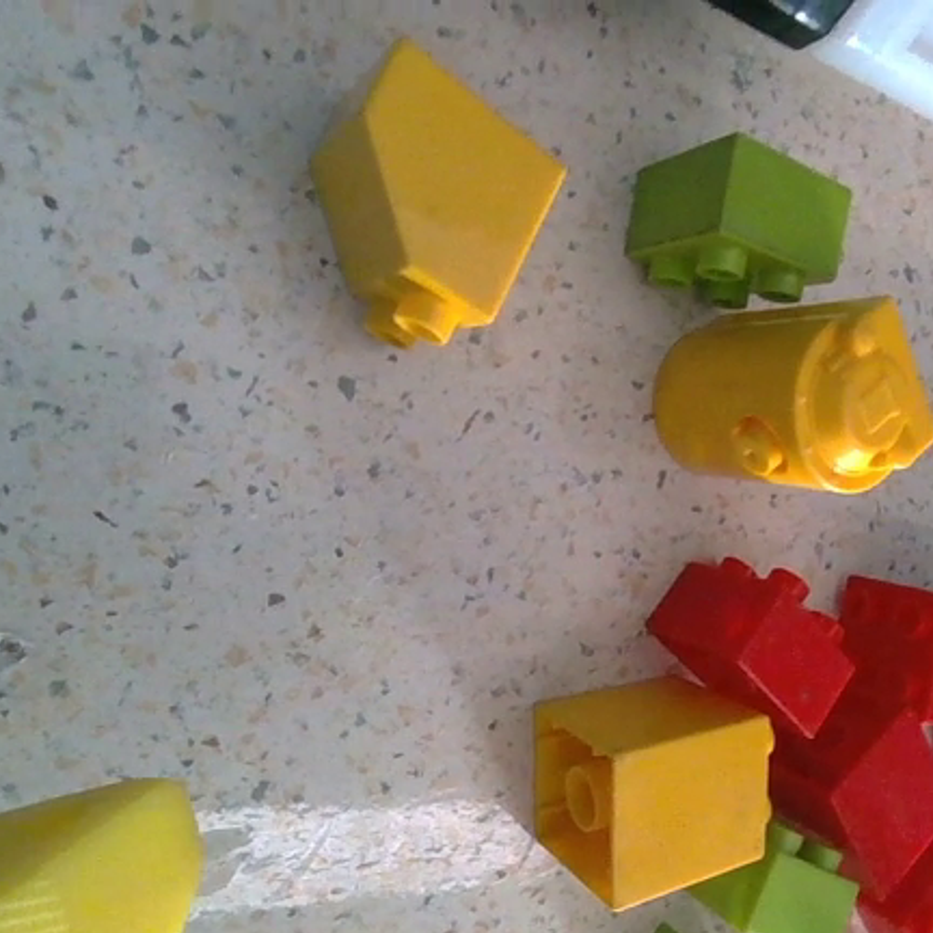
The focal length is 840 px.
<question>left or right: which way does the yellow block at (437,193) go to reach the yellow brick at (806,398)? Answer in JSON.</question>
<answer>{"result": "right"}</answer>
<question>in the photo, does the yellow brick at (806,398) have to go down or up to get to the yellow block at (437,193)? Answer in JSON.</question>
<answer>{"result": "up"}</answer>
